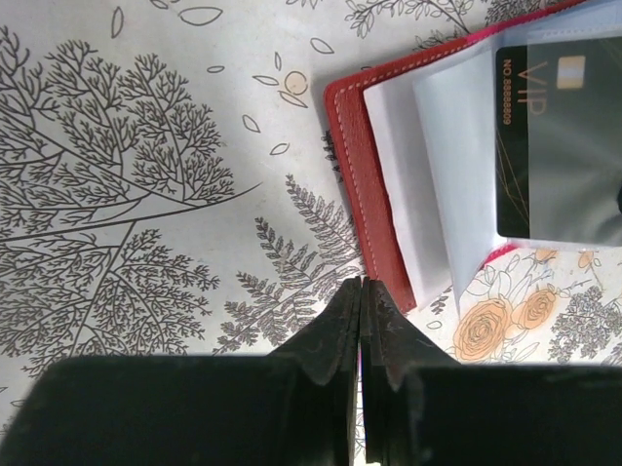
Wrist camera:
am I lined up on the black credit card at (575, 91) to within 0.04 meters no
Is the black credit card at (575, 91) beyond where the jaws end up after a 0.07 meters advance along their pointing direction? no
